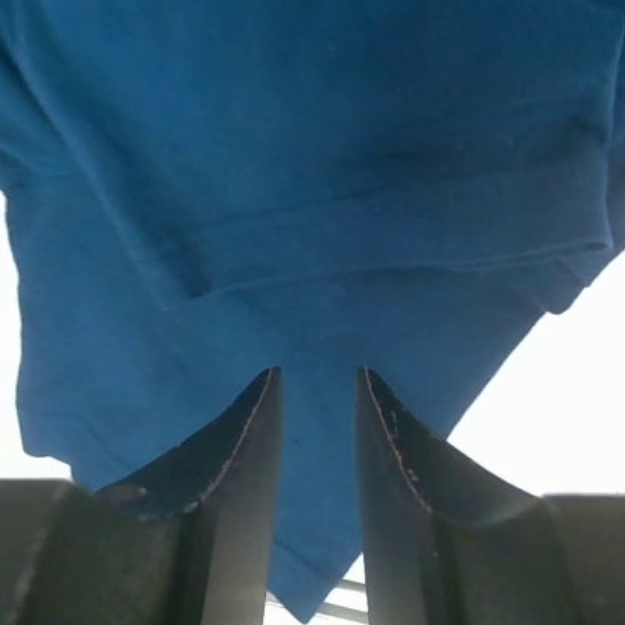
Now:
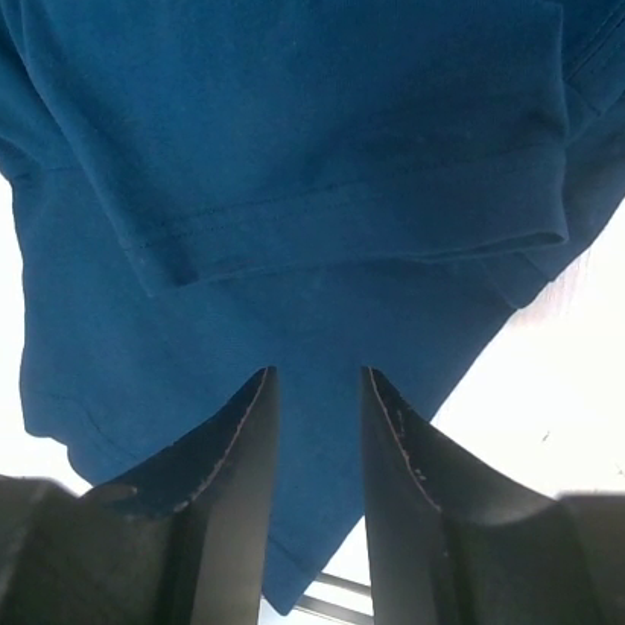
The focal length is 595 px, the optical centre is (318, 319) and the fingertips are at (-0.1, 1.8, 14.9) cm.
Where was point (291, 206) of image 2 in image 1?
[315, 214]
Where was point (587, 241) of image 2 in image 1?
[622, 245]
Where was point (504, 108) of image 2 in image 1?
[549, 116]
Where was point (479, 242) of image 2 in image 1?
[518, 251]
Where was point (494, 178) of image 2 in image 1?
[537, 186]
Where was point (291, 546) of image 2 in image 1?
[310, 554]
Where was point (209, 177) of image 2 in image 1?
[225, 184]
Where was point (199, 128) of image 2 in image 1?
[217, 134]
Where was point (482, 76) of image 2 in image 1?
[531, 83]
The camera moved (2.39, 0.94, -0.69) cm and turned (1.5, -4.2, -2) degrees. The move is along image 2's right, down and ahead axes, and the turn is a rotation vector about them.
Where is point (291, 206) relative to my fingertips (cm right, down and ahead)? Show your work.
In image 1: (315, 214)
Lens distortion: small
Corrected for the turn = (315, 214) rotated by (-1.5, 4.2, 2) degrees = (362, 230)
Disparity in x = 362 - 291 = 71 px
Pixels from centre = 362 - 318 = 44 px
Depth = (focal length * move right - pixels from centre * move ahead) / disparity = (595 * 2.39 - 44 * (-0.69)) / 71 = (1422.05 - (-30.36)) / 71 = 1452.41 / 71 = 20.5 cm
Right of the camera = (x - centre x) * depth / focal length = (291 - 318) * 20.5 / 595 = -0.9 cm
Down from the camera = (y - centre y) * depth / focal length = (206 - 319) * 20.5 / 595 = -3.9 cm
From the fingertips = (right, down, depth) - fingertips = (-0.9, -3.9, 20.5) - (-0.1, 1.8, 14.9) = (-0.8, -5.7, 5.6) cm
Between the fingers? no
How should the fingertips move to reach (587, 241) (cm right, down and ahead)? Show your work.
In image 1: (622, 245)
Lens distortion: small
Corrected for the turn = (622, 245) rotated by (-1.5, 4.2, 2) degrees = (681, 270)
Disparity in x = 681 - 587 = 94 px
Pixels from centre = 681 - 318 = 363 px
Depth = (focal length * move right - pixels from centre * move ahead) / disparity = (595 * 2.39 - 363 * (-0.69)) / 94 = (1422.05 - (-250.47)) / 94 = 1672.52 / 94 = 17.8 cm
Right of the camera = (x - centre x) * depth / focal length = (587 - 318) * 17.8 / 595 = 8.0 cm
Down from the camera = (y - centre y) * depth / focal length = (241 - 319) * 17.8 / 595 = -2.3 cm
From the fingertips = (right, down, depth) - fingertips = (8.0, -2.3, 17.8) - (-0.1, 1.8, 14.9) = (8.1, -4.1, 2.9) cm
Between the fingers? no
